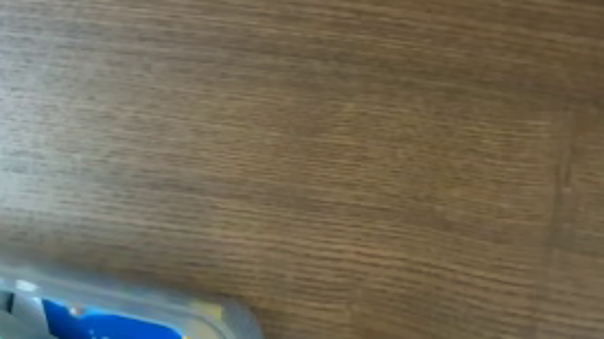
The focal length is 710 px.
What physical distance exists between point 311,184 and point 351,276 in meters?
0.041

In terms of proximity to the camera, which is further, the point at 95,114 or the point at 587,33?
the point at 95,114

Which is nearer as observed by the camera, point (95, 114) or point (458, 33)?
point (458, 33)

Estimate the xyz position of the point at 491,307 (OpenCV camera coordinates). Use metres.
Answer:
(0.076, 0.055, 0.277)

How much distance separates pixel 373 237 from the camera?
11.28 inches

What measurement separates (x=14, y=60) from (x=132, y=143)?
0.209ft

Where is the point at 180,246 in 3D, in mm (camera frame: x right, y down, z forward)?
(-50, 32, 298)

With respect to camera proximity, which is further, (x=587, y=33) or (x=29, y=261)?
(x=29, y=261)

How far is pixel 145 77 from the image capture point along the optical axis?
306 mm

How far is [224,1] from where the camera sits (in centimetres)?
30.3

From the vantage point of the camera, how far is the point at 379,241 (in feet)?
0.938

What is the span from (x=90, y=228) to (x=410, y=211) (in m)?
0.134

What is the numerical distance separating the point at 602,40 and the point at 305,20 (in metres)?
0.120

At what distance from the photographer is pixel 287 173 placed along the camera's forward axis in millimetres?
294

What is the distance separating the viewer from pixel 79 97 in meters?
0.310

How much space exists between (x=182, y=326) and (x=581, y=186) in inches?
6.46

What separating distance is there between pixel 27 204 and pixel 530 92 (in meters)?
0.215

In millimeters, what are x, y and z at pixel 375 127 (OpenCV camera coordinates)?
(30, -17, 290)

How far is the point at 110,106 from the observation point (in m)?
0.307

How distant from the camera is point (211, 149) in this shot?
0.982 ft

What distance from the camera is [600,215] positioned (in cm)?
27.4
